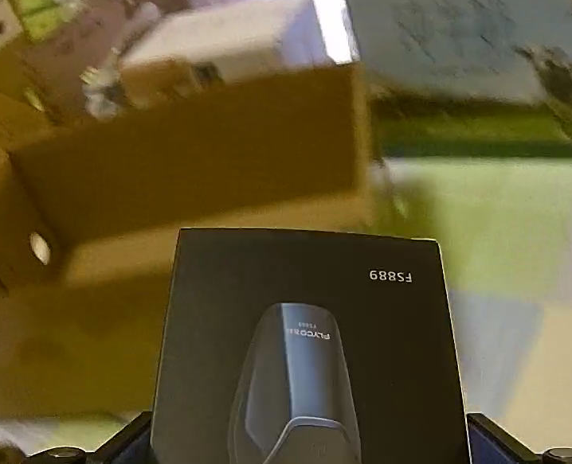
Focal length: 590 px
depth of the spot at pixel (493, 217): 44.1cm
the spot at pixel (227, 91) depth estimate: 45.7cm
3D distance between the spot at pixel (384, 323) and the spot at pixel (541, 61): 37.3cm
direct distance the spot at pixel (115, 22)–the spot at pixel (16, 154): 94.5cm
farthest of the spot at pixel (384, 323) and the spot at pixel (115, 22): The spot at pixel (115, 22)
